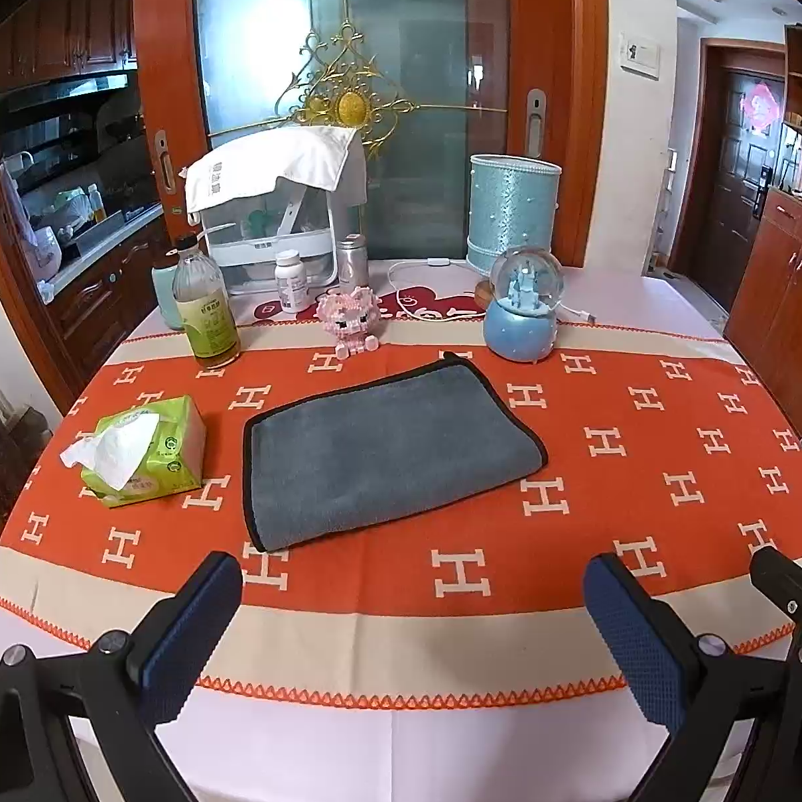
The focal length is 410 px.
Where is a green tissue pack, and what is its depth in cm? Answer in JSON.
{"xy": [169, 467], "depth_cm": 35.5}
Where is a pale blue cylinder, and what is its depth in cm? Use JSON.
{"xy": [511, 190], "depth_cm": 47.1}
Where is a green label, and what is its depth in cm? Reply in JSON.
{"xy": [209, 321], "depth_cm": 48.7}
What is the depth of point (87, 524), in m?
0.358
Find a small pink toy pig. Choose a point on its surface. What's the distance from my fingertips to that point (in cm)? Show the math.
Where the fingertips would meet: at (407, 546), depth: about 13.1 cm
Small pink toy pig: at (349, 315), depth: about 51.3 cm
Forward = object depth - fingertip depth = 51.3 - 13.1 = 38.2 cm
Right of the fingertips: about -7.6 cm
Down from the fingertips: about -19.7 cm
Total distance = sqrt(forward^2 + right^2 + down^2) = sqrt(38.2^2 + (-7.6)^2 + (-19.7)^2) = 43.6 cm
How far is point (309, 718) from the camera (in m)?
0.248
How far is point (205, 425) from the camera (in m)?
0.464
